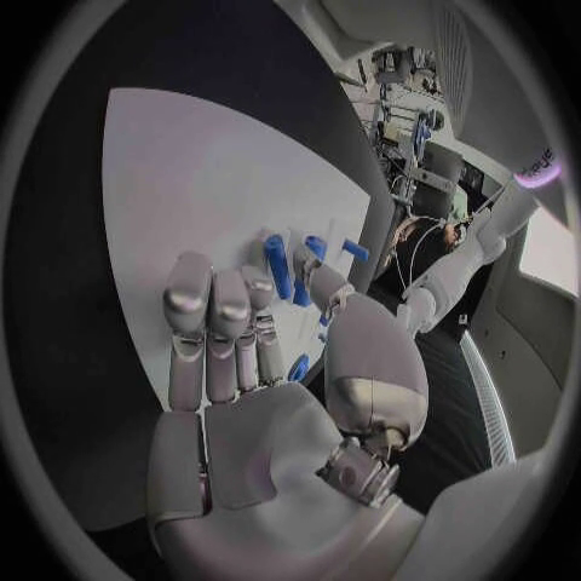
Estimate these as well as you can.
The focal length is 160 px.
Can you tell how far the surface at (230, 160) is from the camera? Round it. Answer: The camera is 10 centimetres from the surface at (230, 160).
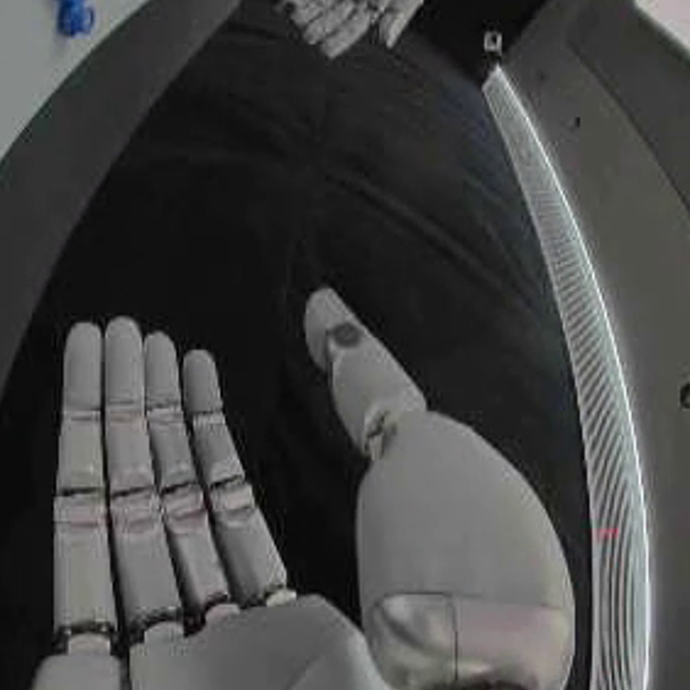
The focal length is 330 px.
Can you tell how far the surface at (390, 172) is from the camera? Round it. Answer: The camera is 108 centimetres from the surface at (390, 172).
